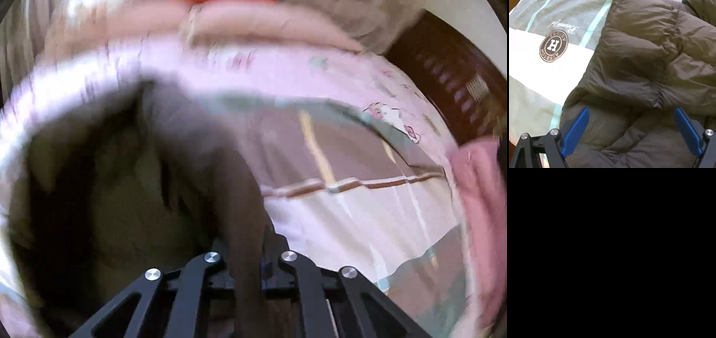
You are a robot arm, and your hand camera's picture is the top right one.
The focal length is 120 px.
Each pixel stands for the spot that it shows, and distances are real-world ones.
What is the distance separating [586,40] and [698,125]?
24.4 centimetres

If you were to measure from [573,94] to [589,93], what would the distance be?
2.8 centimetres

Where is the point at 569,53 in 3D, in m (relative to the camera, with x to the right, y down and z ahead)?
(-0.094, -0.064, 0.235)

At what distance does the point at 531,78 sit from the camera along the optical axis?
23.1 cm

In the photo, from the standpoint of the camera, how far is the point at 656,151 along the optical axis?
17.9 cm

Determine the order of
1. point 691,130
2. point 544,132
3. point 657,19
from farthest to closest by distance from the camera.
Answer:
1. point 544,132
2. point 657,19
3. point 691,130

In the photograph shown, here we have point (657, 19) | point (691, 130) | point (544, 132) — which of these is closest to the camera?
point (691, 130)

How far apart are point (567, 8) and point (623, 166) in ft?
1.228

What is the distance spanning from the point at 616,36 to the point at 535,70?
0.200 m

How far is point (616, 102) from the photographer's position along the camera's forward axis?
19.4cm

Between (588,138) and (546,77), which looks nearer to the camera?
(588,138)

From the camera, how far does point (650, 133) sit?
0.620 ft

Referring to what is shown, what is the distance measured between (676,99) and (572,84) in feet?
0.618

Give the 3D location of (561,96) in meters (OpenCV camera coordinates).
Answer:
(-0.106, 0.027, 0.225)

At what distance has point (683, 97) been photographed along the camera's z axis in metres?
0.148

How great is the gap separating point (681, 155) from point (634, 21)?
267mm

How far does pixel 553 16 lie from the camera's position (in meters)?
0.246

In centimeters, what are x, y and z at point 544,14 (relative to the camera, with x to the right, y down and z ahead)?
(-20.1, -18.7, 24.8)

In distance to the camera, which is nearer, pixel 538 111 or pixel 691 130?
pixel 691 130

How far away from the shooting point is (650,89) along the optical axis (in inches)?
6.73

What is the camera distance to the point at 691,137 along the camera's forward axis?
67 millimetres

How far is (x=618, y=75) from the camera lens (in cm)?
17.7

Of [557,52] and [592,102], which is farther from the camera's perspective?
[557,52]
